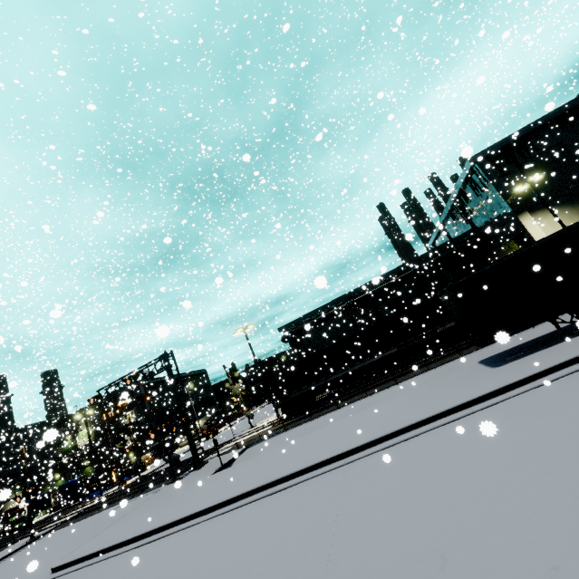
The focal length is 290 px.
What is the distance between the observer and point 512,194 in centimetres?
2925

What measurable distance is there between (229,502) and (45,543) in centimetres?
2178

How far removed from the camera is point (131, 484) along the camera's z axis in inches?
1256

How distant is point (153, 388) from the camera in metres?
60.4

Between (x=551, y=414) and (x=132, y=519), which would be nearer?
(x=551, y=414)

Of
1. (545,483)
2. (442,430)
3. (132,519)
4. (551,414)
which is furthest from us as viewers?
(132,519)

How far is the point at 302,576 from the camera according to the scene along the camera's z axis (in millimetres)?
5156

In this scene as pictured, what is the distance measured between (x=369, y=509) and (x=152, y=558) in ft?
25.0

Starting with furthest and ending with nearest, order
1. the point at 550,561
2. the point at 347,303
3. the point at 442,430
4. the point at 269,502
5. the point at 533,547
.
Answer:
the point at 347,303 > the point at 269,502 > the point at 442,430 > the point at 533,547 > the point at 550,561

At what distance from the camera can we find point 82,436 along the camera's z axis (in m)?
57.7

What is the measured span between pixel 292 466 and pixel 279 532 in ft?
13.2

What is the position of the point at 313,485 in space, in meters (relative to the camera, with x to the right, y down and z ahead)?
(0.76, 6.09, 9.00)

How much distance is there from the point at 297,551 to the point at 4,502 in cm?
6067

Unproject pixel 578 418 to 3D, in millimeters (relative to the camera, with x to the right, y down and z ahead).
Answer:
(6045, 2700, 6071)

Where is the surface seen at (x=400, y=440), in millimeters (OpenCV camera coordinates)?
(3495, 4797, 9169)

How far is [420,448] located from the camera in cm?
807

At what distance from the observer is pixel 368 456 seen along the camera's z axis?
30.5 feet

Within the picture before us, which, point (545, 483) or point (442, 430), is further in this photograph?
point (442, 430)

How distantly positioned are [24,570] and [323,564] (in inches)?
829

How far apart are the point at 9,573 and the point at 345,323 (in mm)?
37486

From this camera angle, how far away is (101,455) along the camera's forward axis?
45677mm

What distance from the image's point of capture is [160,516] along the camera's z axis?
12.5 meters
